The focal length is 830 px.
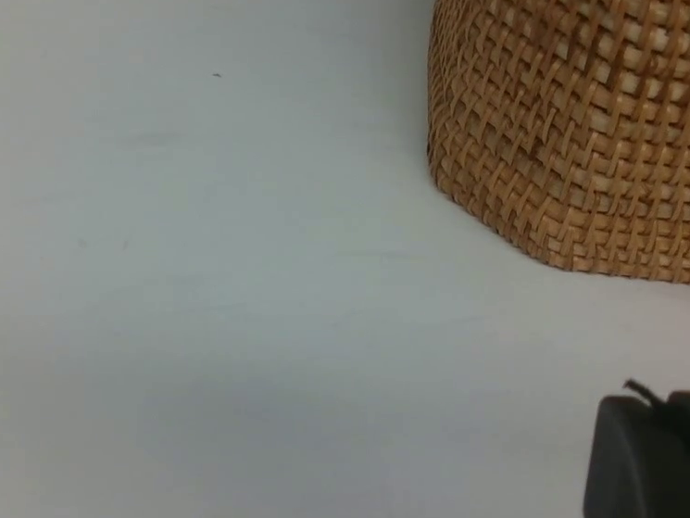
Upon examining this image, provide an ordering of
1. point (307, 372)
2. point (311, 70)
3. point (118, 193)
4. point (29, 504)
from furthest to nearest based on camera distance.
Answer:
point (311, 70) > point (118, 193) > point (307, 372) > point (29, 504)

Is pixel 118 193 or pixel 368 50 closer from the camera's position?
pixel 118 193

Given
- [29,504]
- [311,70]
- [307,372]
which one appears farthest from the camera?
[311,70]

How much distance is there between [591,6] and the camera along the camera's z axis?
0.25 m

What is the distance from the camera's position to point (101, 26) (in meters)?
0.39

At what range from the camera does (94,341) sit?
26.0 centimetres

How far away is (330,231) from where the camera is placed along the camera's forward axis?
310 mm

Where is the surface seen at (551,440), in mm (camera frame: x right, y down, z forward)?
(62, 55, 257)

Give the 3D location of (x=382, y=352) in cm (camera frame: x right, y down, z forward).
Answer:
(1.2, 3.0, 27.2)

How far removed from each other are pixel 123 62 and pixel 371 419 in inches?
8.22

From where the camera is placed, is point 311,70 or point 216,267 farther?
point 311,70

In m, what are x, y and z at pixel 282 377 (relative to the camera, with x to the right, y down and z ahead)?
(-0.020, 0.037, 0.260)

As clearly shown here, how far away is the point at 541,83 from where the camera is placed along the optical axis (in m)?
0.28

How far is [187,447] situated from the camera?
0.24m

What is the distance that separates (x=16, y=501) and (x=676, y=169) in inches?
8.69

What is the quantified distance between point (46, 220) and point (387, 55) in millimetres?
190

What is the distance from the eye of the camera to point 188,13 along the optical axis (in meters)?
0.41

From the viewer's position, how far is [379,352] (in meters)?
0.27

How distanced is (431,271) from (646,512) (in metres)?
0.21

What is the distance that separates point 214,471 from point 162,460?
15 mm

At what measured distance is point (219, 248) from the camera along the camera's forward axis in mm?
295

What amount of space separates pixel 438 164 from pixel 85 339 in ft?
0.51
